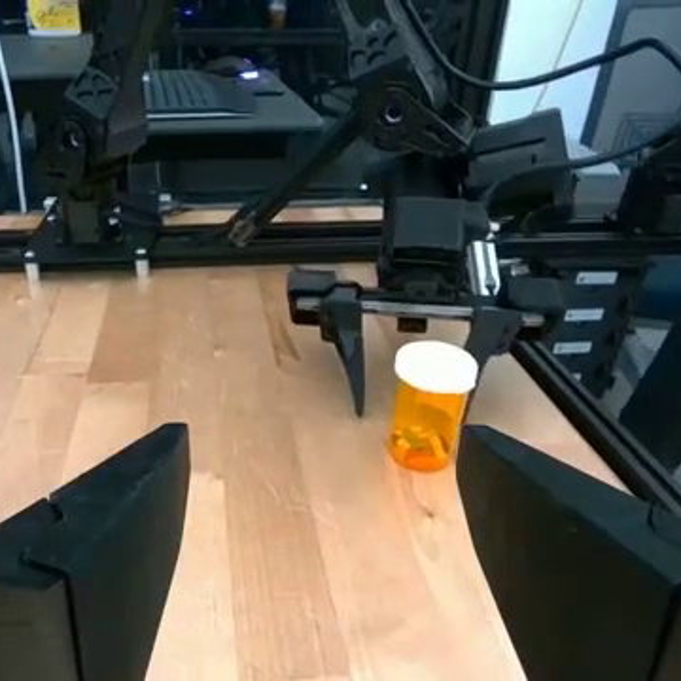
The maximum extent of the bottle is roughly 78 mm.
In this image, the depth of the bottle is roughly 342 mm.
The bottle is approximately 41 mm in width.
